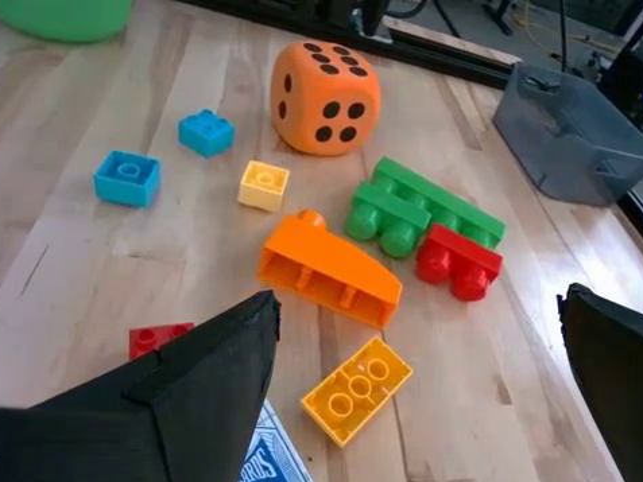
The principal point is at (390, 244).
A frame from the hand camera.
camera frame (x forward, y right, z down): where is the green bricks relative to the fingertip point, in inches?
(9.8, 0.7, -1.6)

